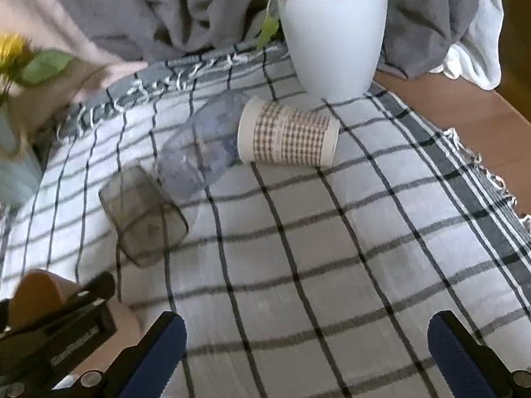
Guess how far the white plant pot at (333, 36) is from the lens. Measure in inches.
12.0 inches
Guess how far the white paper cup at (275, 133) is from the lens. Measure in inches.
11.3 inches
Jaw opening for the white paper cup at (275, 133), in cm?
5.9 centimetres
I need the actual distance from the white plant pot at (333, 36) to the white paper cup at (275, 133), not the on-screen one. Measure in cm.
14.5 centimetres
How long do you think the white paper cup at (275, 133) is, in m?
0.097 metres
